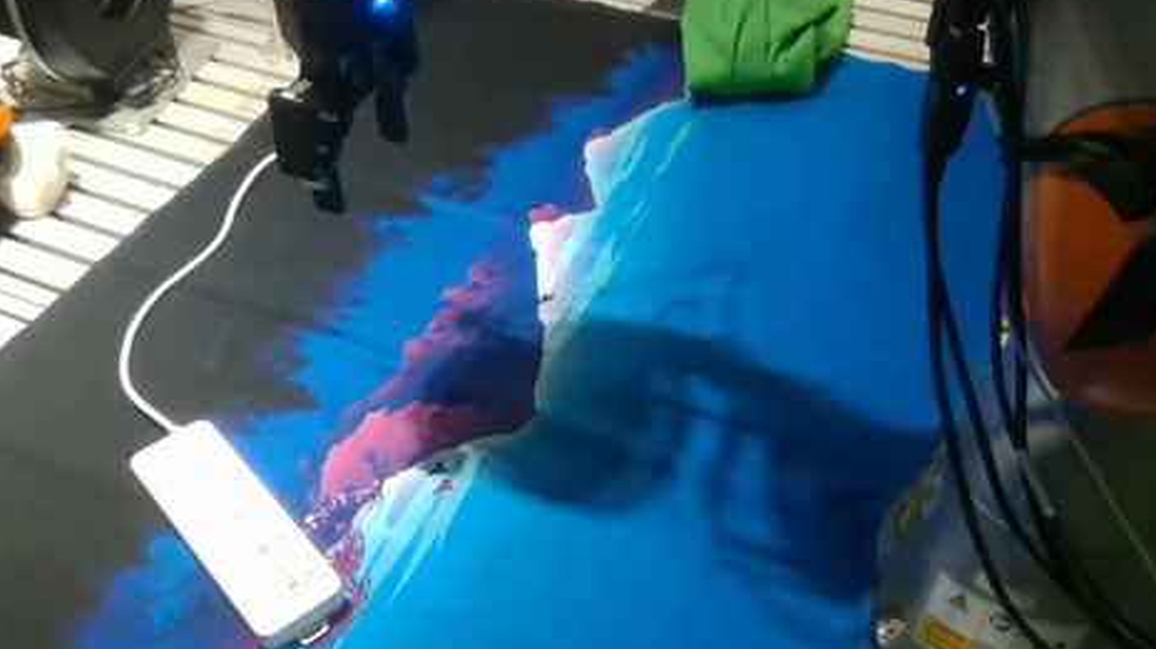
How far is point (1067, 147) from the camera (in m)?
0.49
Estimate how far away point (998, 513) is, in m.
0.67
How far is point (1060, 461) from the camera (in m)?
0.66
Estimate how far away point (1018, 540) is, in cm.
66.8
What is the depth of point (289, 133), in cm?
73.6
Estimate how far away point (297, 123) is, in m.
0.73
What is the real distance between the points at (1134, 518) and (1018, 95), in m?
0.27
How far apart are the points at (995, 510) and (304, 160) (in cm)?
48.1
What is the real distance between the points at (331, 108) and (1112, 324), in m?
0.49
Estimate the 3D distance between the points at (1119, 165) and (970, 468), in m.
0.26
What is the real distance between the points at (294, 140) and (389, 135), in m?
0.13
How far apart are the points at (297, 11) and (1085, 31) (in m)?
0.45
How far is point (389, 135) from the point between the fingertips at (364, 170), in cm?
4.2
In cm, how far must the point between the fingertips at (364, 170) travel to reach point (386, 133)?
4.2
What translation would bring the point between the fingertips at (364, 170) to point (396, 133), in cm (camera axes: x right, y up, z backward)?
2.2, 3.2, -1.8
